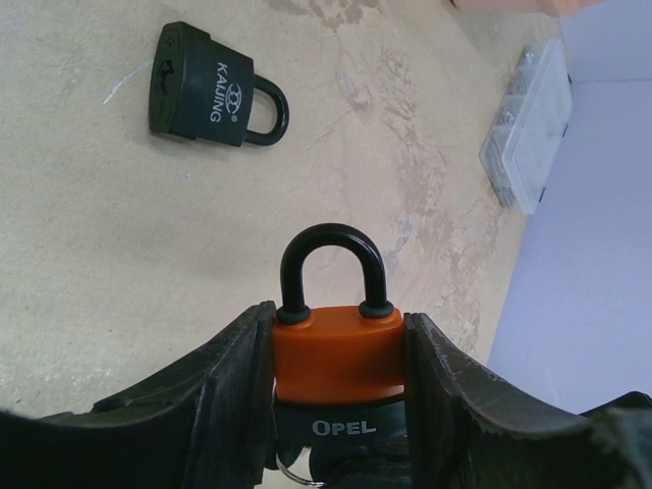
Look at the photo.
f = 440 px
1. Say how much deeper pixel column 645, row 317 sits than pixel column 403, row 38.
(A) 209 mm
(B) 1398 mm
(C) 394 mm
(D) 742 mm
(A)
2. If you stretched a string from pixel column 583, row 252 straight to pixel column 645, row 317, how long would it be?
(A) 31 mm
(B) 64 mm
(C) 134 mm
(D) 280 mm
(C)
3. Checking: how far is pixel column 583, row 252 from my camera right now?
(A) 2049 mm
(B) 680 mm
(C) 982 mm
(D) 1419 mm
(B)
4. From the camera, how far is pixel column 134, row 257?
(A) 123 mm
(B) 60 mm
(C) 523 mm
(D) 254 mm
(D)
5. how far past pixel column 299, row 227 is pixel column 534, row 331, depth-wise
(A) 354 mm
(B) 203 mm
(A)
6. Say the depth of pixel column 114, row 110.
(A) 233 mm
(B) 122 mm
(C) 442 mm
(A)
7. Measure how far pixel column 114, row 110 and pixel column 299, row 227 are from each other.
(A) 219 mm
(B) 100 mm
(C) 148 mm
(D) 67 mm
(C)
